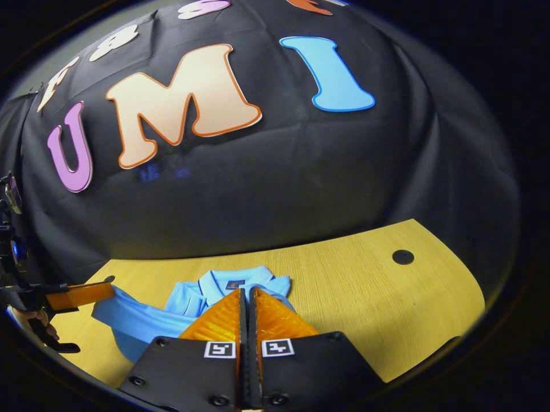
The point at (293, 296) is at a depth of 30.7 centimetres.
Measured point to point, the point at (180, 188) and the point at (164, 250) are 22.8 centimetres apart.
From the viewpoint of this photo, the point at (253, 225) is 43.3 centimetres away.
